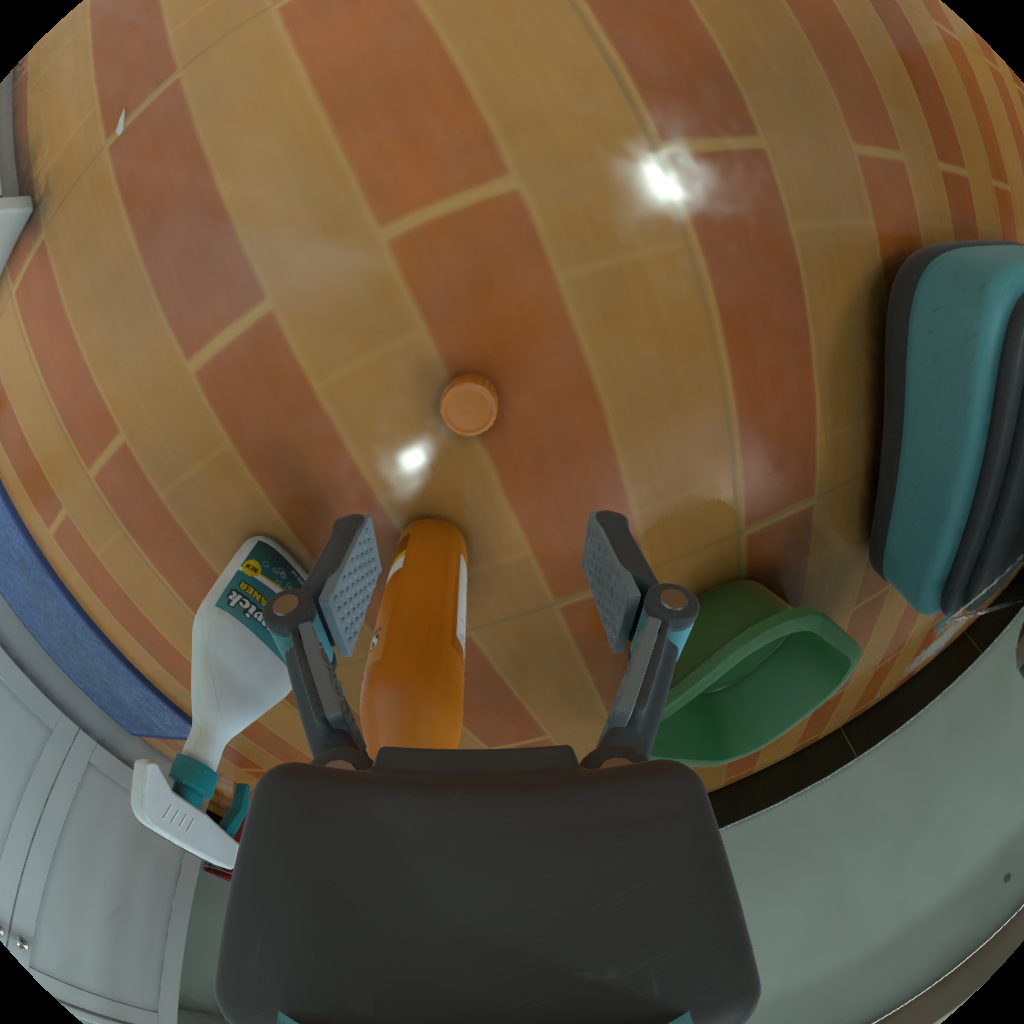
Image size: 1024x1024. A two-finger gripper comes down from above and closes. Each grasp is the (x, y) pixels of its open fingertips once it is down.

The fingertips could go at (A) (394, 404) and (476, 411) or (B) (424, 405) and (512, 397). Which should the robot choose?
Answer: B

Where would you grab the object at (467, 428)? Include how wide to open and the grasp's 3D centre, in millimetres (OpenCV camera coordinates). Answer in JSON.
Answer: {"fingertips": [[426, 396], [509, 407]], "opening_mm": 59, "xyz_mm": [-31, -77, 273]}

